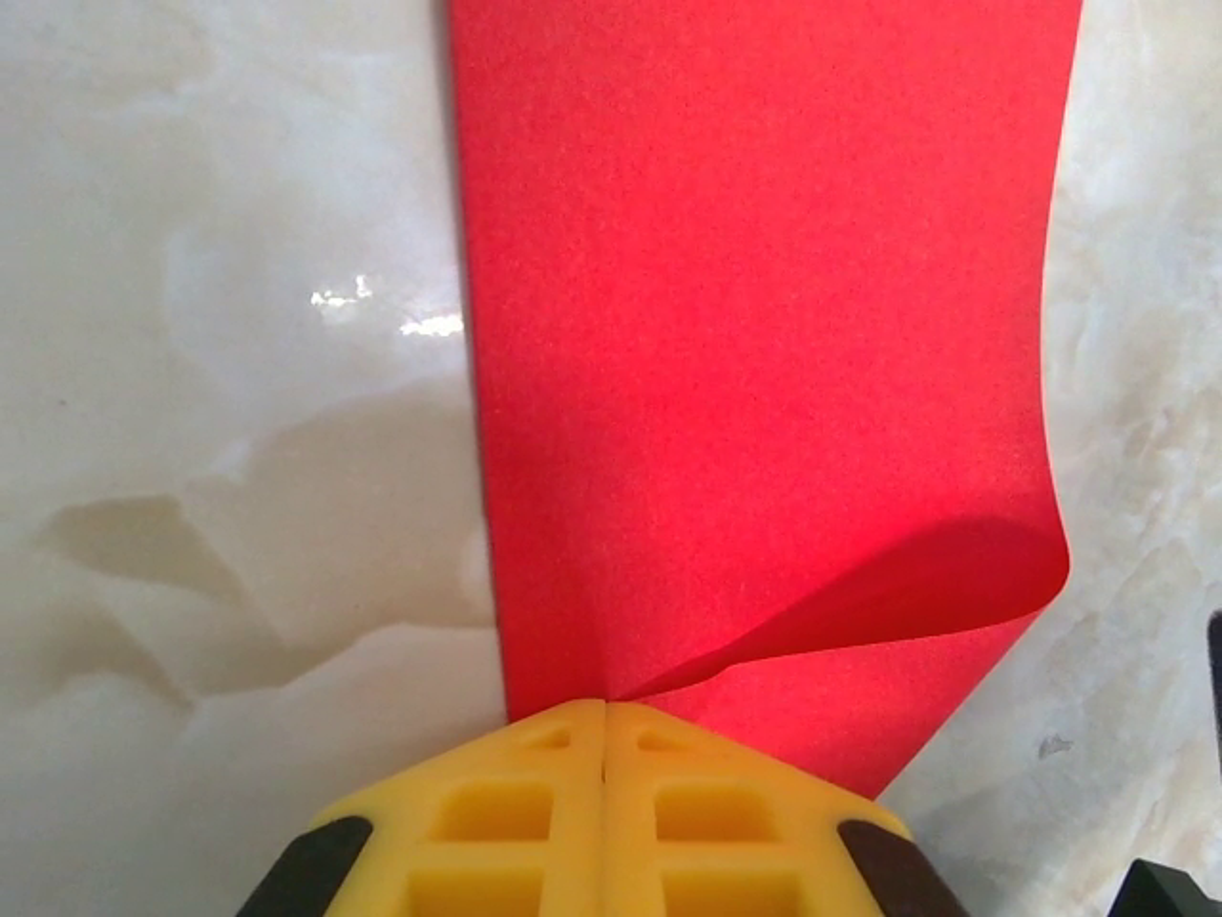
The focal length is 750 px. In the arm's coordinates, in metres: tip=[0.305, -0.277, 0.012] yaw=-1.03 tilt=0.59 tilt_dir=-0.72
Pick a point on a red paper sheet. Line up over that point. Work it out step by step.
Red paper sheet: at (757, 220)
Going straight down, the gripper lands at: (600, 734)
Offset right in the picture: about 0.021 m
Offset up in the picture: about 0.062 m
Picture right, in the arm's axes = (cos(yaw), sin(yaw)) = (cos(-1.03), sin(-1.03)) = (0.515, -0.857)
Picture up, in the arm's axes = (-sin(yaw), cos(yaw)) = (0.857, 0.515)
Move = offset right * picture right + offset up * picture up = 0.021 * (0.515, -0.857) + 0.062 * (0.857, 0.515) = (0.064, 0.014) m
Target = tip + move = (0.305, -0.277) + (0.064, 0.014) = (0.369, -0.263) m
Length of the move = sqrt(0.064^2 + 0.014^2) = 0.066 m
Already lined up (within 0.02 m)? 0.066 >= 0.02, so no
